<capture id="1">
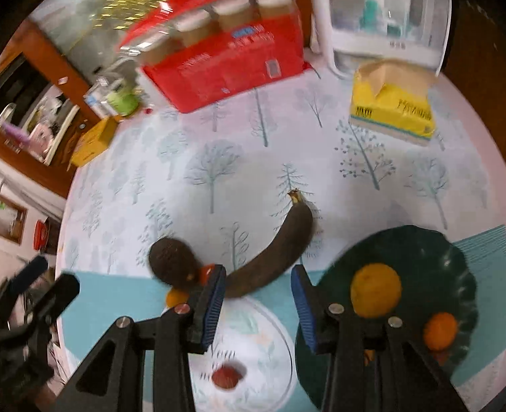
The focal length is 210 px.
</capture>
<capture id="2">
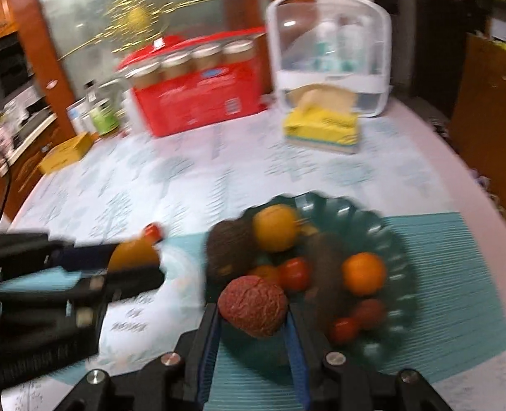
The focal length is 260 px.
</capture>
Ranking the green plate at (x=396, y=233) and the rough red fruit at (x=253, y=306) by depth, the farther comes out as the green plate.
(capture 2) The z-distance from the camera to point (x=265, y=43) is 52 cm.
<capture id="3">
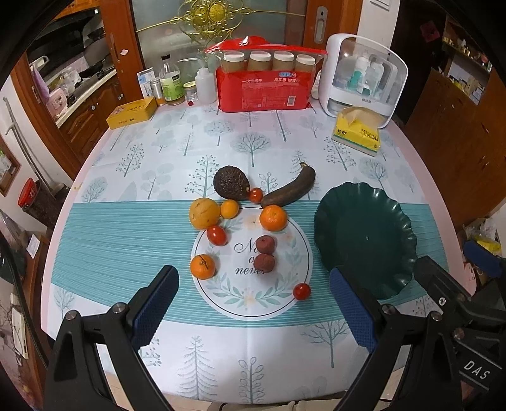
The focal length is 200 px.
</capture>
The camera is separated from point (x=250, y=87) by 45 cm.
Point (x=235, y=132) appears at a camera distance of 48 cm.
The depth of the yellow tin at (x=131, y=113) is 50 cm.
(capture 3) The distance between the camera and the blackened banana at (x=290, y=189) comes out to 35 cm.
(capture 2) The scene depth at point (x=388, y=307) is 22 cm.
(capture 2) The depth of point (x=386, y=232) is 28 cm.
